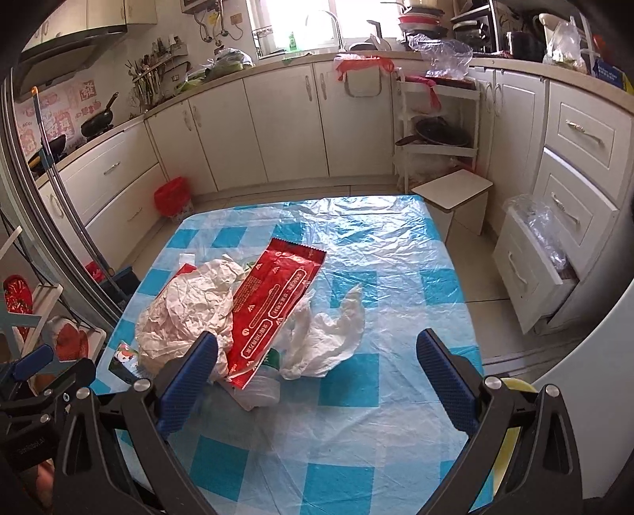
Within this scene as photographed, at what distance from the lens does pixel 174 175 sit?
4.504 ft

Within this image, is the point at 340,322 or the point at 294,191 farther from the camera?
the point at 294,191

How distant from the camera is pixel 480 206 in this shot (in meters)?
0.842

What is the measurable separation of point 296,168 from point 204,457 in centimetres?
137.0

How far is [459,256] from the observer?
856mm

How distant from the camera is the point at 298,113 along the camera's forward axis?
1.076 meters

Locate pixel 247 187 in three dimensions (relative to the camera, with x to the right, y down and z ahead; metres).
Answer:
(-0.436, -0.492, 1.427)

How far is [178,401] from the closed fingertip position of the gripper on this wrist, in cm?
8.0

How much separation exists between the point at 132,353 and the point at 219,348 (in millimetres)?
132

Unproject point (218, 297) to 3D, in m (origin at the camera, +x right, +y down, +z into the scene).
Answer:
(-0.095, 0.031, 0.221)

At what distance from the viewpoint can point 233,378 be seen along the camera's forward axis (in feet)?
0.559

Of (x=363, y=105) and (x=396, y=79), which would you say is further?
(x=363, y=105)

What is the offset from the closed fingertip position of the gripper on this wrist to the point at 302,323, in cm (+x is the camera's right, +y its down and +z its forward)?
(-1.5, 2.0, 10.7)

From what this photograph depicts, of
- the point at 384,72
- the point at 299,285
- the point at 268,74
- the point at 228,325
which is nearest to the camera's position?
the point at 228,325

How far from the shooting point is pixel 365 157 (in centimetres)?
120.3

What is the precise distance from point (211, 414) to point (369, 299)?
0.214m

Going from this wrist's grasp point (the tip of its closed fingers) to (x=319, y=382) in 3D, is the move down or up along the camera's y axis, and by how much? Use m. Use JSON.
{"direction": "down", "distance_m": 0.074}

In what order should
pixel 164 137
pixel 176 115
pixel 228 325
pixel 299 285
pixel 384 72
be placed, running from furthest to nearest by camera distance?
pixel 164 137 > pixel 176 115 > pixel 384 72 > pixel 299 285 > pixel 228 325

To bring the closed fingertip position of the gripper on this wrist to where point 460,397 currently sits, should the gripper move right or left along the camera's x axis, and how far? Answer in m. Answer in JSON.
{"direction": "right", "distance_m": 0.051}

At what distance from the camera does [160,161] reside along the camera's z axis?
1.297 meters

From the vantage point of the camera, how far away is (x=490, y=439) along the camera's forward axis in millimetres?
40

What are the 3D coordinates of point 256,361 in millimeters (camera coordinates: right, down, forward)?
(-47, 75, 177)

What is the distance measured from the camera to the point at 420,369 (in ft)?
0.668

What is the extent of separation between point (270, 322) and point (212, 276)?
0.088m

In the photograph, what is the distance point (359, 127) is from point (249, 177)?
71.0 cm

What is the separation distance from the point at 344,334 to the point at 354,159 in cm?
119.8
